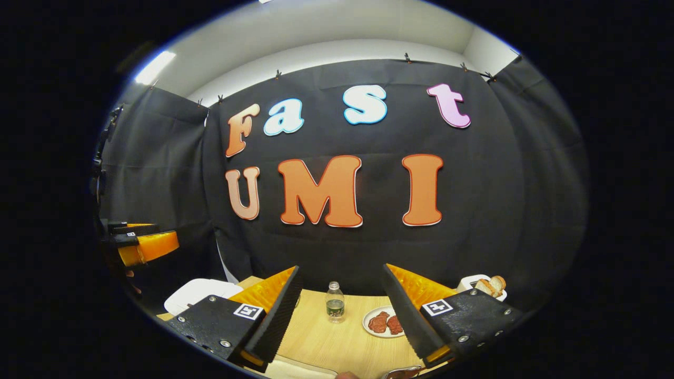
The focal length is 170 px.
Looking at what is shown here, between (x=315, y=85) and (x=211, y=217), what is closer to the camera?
(x=315, y=85)

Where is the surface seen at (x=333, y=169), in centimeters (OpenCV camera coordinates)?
(-2.0, -9.9, 62.4)

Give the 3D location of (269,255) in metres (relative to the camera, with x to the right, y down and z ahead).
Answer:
(-0.340, 0.348, 0.733)

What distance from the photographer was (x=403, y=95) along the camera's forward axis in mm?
551

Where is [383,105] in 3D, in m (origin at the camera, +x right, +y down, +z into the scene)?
(0.178, -0.396, 0.570)

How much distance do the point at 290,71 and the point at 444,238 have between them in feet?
3.801

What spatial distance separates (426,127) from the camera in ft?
1.762

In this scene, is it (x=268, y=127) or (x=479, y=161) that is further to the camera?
(x=268, y=127)

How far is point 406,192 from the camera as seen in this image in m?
0.566

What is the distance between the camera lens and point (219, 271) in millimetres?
760

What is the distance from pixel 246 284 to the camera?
638mm

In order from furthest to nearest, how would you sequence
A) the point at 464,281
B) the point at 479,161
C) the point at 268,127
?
the point at 268,127 > the point at 479,161 > the point at 464,281

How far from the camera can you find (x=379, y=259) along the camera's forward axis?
1.955 feet

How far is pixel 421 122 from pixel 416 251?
0.561 m

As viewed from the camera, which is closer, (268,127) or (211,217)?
(268,127)

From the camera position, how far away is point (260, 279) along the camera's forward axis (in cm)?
71.4

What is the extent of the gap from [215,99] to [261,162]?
31.90 inches

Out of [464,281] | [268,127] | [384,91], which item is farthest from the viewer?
[268,127]

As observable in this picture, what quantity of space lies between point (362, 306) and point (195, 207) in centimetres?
100.4

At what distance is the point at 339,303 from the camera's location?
40.3 cm

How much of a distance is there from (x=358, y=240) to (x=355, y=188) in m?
0.223

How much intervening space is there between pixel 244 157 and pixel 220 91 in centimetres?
74.2

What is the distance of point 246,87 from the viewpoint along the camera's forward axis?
71.4 cm
